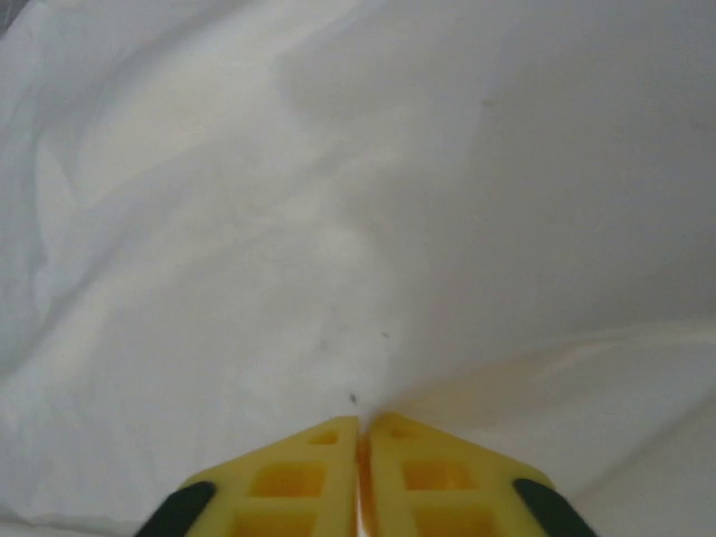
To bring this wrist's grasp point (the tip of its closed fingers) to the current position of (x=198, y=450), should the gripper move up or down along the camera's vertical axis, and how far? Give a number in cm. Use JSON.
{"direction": "down", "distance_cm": 4.6}

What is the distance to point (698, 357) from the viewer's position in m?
0.106

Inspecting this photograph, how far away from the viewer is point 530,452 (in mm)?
127

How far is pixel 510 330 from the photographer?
4.95 inches

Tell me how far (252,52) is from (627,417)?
0.165 m

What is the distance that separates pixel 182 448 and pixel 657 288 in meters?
0.198

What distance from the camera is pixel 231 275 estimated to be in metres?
0.173

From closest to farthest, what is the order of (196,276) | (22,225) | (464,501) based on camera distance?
(464,501) < (196,276) < (22,225)

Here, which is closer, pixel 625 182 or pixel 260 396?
pixel 625 182

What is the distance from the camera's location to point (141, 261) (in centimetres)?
19.7

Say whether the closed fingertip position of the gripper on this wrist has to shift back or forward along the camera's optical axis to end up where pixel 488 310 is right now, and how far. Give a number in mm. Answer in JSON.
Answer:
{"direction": "forward", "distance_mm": 34}

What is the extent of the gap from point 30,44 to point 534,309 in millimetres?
263

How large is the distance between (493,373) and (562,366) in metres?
0.019

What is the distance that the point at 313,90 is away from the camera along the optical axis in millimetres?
145

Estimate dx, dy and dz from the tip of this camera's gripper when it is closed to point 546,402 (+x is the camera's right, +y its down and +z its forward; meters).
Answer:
(0.052, 0.002, 0.030)

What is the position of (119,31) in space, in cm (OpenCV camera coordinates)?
(-10.3, -10.2, 18.5)

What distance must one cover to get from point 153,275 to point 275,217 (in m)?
0.074

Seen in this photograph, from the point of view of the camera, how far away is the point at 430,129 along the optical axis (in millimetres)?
129

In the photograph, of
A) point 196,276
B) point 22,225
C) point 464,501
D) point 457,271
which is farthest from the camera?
point 22,225

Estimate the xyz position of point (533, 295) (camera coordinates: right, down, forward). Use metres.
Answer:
(0.048, 0.008, 0.122)

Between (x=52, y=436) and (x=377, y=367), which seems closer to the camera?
(x=377, y=367)

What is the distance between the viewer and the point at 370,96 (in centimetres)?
13.6

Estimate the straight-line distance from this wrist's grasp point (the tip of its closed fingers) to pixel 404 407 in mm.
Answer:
54

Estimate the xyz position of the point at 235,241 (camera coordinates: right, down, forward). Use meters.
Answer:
(-0.048, -0.011, 0.170)

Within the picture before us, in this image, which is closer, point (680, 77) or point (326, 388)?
point (680, 77)

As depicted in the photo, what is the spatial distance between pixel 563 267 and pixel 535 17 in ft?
0.216

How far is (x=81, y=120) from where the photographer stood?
0.205 m
